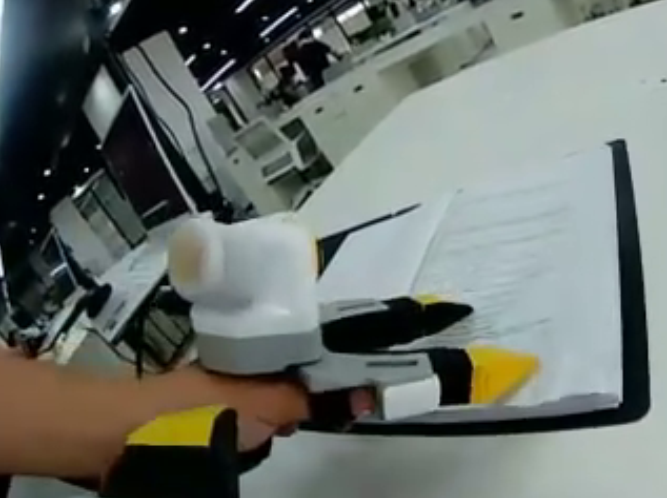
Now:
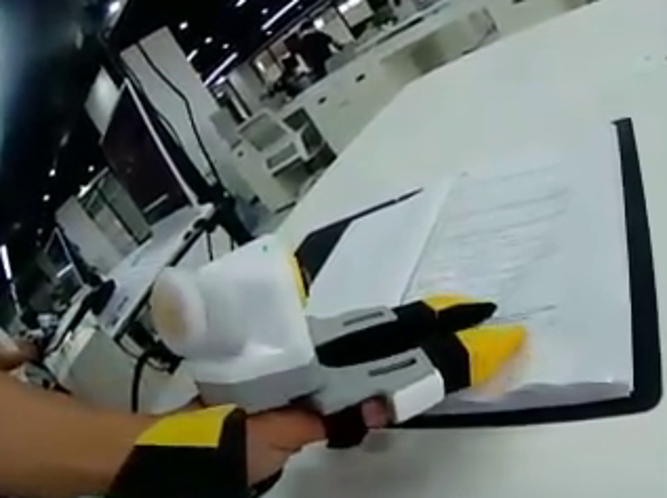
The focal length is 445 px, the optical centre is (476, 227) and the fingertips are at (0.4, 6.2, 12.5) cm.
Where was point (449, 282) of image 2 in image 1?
[446, 295]
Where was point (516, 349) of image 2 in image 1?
[512, 362]
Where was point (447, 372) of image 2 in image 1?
[445, 380]
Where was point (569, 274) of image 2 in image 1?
[564, 290]
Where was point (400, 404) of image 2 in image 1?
[390, 400]
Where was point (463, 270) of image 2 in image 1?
[461, 283]
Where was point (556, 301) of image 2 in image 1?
[550, 315]
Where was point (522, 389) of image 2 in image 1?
[516, 400]
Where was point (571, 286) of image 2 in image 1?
[565, 301]
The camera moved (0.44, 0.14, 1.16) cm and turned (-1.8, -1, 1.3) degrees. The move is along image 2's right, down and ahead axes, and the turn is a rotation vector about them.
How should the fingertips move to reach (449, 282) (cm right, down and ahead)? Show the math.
In image 1: (446, 295)
Lens distortion: small
Without the rotation = (446, 295) rotated by (1.8, 1, -1.3) degrees = (455, 281)
Shift in x = 455 - 449 = 6 px, too small to triangulate
Estimated depth ≈ 35.1 cm
Right of the camera = (x - centre x) · depth / focal length = (449 - 476) · 35.1 / 445 = -2.1 cm
Down from the camera = (y - centre y) · depth / focal length = (282 - 227) · 35.1 / 445 = 4.3 cm
From the fingertips = (right, down, depth) - fingertips = (-2.1, 4.3, 35.1) - (0.4, 6.2, 12.5) = (-2.5, -1.9, 22.6) cm
Would closing now pinch that exact spot? no
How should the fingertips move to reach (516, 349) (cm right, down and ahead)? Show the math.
In image 1: (512, 362)
Lens distortion: small
Without the rotation = (512, 362) rotated by (1.8, 1, -1.3) degrees = (522, 346)
Shift in x = 522 - 516 = 6 px, too small to triangulate
Estimated depth ≈ 25.4 cm
Right of the camera ≈ 2.4 cm
Down from the camera ≈ 7.2 cm
From the fingertips = (right, down, depth) - fingertips = (2.4, 7.2, 25.4) - (0.4, 6.2, 12.5) = (2.0, 1.0, 12.9) cm
Would closing now pinch that exact spot? no
